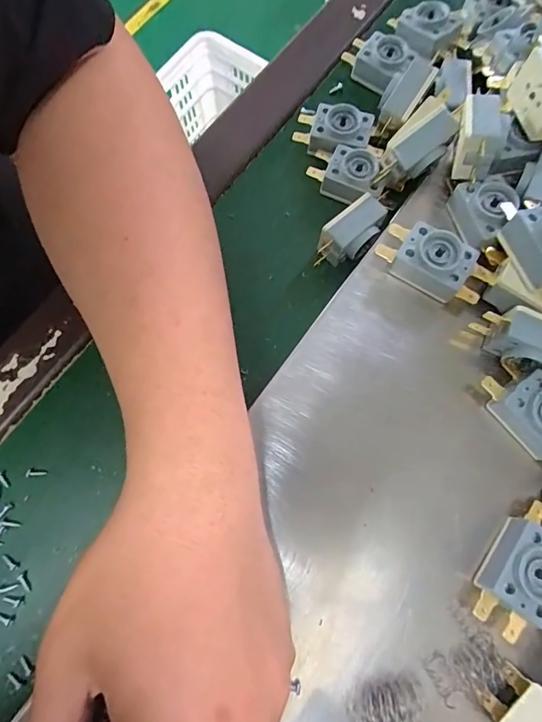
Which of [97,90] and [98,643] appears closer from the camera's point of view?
[98,643]

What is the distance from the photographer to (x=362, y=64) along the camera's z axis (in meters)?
0.287

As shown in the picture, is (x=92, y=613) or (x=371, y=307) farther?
(x=371, y=307)

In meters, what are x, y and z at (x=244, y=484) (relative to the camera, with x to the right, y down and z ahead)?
(-0.011, 0.051, 0.176)

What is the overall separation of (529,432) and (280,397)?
121 mm

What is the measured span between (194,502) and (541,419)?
0.162 meters

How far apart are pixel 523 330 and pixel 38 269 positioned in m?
0.260

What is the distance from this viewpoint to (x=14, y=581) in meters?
0.215

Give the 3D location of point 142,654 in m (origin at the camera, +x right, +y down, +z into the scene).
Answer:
(-0.040, 0.090, 0.130)

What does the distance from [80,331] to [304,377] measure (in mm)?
133

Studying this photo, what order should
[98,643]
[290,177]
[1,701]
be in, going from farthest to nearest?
1. [290,177]
2. [1,701]
3. [98,643]

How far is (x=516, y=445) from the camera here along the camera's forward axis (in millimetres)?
217

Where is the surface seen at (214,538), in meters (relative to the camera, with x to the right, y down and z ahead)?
(-0.020, 0.064, 0.153)

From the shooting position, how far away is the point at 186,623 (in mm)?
136

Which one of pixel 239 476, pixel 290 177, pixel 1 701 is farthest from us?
pixel 290 177

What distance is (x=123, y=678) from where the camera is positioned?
5.07 inches

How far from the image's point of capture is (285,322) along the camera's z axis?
0.254m

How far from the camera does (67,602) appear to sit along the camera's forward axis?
0.489 feet

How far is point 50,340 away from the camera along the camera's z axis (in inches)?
9.65

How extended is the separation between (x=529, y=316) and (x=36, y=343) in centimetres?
26.3

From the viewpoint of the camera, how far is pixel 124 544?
0.146 meters

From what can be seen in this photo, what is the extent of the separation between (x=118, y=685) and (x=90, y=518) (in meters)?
0.109
